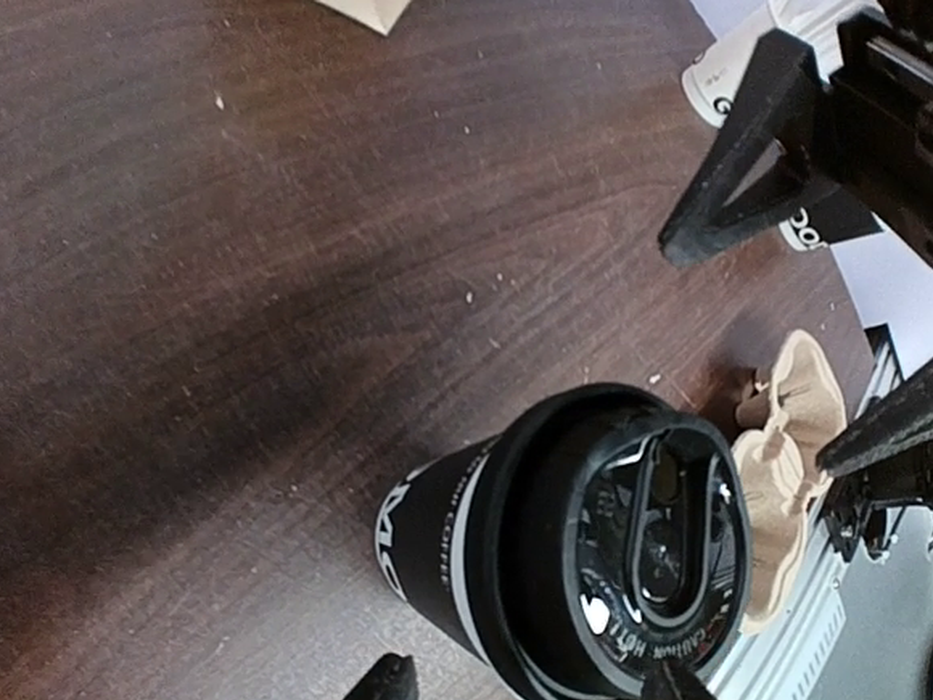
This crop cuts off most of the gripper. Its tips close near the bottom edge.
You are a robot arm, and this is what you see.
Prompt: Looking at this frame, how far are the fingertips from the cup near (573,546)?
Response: 28 mm.

